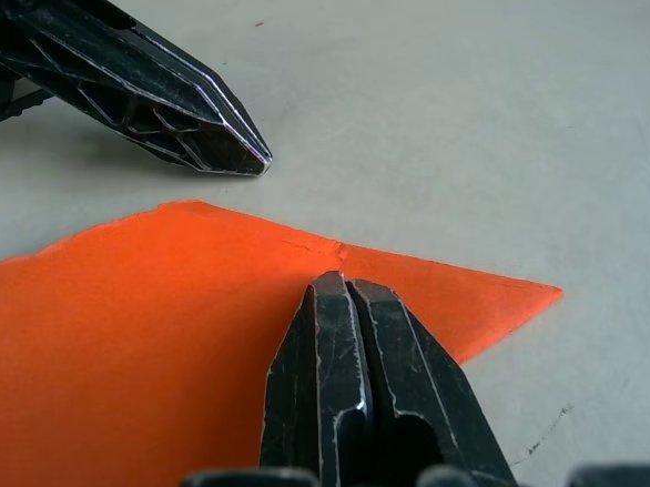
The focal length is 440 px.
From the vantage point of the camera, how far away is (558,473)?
0.284ft

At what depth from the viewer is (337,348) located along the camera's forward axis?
0.220 ft

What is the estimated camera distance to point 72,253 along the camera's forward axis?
11.5 cm

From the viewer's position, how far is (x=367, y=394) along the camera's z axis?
2.41 inches

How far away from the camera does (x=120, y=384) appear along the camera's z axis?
0.096m

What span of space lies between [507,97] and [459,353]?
98mm

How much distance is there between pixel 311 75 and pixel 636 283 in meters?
0.123

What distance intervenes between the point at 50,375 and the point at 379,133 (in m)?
0.115

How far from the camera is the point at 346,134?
0.471 ft

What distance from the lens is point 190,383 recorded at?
0.313ft

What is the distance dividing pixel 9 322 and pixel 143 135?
2.39 inches

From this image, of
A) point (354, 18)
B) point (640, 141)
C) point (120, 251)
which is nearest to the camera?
point (120, 251)

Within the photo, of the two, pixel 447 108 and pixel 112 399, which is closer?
pixel 112 399

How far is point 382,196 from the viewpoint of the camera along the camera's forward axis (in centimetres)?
12.9

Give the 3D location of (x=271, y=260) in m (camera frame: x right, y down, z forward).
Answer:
(-0.014, 0.004, 0.113)

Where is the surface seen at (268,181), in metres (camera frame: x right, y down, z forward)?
(-0.017, -0.019, 0.134)

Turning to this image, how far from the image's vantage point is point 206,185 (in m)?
0.136

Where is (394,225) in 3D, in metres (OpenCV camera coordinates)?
(0.020, -0.005, 0.123)

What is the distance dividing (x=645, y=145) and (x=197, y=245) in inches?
5.48

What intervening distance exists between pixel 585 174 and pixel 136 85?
132mm

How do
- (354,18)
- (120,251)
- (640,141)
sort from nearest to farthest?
(120,251) < (640,141) < (354,18)

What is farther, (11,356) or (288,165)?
(288,165)

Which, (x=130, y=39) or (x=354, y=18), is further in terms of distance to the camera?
(x=354, y=18)
